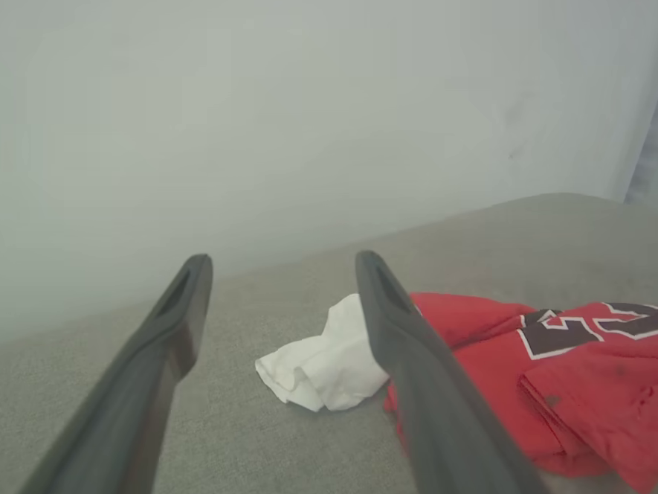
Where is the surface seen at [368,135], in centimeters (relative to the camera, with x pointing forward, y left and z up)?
(63.3, -6.8, 19.5)

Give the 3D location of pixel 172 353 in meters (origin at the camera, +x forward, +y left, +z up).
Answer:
(0.076, 0.034, -0.023)

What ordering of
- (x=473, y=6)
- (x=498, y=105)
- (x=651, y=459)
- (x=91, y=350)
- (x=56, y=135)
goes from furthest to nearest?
(x=498, y=105), (x=473, y=6), (x=56, y=135), (x=91, y=350), (x=651, y=459)

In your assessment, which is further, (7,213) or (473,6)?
(473,6)

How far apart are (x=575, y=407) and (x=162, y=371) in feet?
0.739

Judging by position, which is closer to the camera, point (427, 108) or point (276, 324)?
point (276, 324)

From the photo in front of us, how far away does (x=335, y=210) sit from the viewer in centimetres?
66.2

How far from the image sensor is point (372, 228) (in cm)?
71.6

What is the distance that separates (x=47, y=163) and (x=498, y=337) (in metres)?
0.539

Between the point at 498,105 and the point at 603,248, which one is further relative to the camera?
the point at 498,105

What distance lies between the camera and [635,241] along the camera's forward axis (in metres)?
0.473

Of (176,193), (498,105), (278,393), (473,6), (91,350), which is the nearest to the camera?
(278,393)

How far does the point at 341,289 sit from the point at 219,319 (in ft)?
0.427

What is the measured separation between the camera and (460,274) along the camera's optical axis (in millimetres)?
407

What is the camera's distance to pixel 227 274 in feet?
1.993

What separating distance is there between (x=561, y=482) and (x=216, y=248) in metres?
0.504

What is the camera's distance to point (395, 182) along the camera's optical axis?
70.0 centimetres

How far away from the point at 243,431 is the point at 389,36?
595 millimetres

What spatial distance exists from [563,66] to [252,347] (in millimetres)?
886

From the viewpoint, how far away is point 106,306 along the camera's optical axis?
537 mm

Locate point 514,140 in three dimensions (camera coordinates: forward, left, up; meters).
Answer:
(0.808, -0.400, 0.230)

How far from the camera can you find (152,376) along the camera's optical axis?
2.66 inches

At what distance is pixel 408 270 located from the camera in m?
0.421
